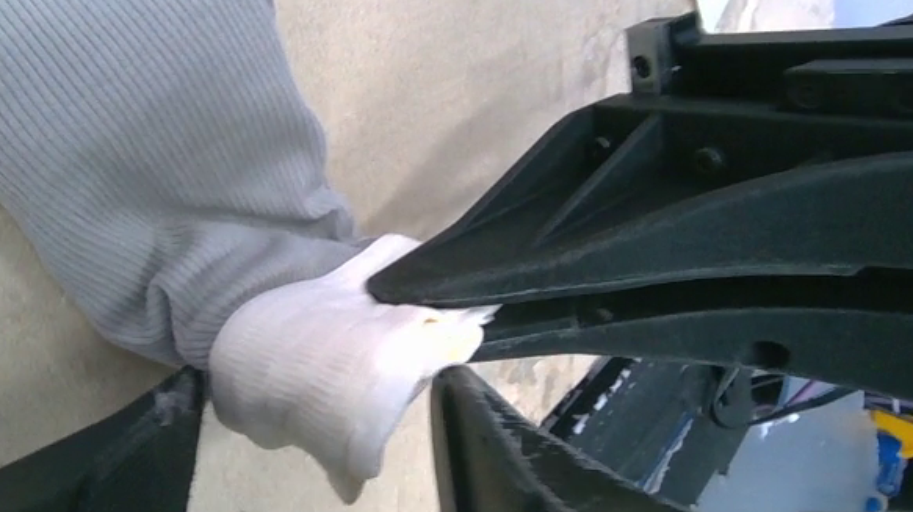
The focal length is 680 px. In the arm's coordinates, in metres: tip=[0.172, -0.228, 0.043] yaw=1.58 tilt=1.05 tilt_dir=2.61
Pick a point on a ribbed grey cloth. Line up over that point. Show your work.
Ribbed grey cloth: pixel (64, 5)
Spot straight below the gripper: (331, 380)
Gap right in the image ≈ -0.052 m
Gap up in the image ≈ 0.073 m
Image right, in the arm's axes = (cos(yaw), sin(yaw)) = (cos(1.58), sin(1.58)) = (-0.009, 1.000)
Image up, in the arm's axes = (-sin(yaw), cos(yaw)) = (-1.000, -0.009)
Move = gap right × image right + gap up × image up = -0.052 × (-0.009, 1.000) + 0.073 × (-1.000, -0.009) = (-0.073, -0.053) m
Goal = tip + move = (0.172, -0.228) + (-0.073, -0.053) = (0.099, -0.281) m
Distance to move = √((-0.073)² + (-0.053)²) = 0.090 m
Lined up to begin with (within 0.02 m)? 0.090 ≥ 0.02, so no
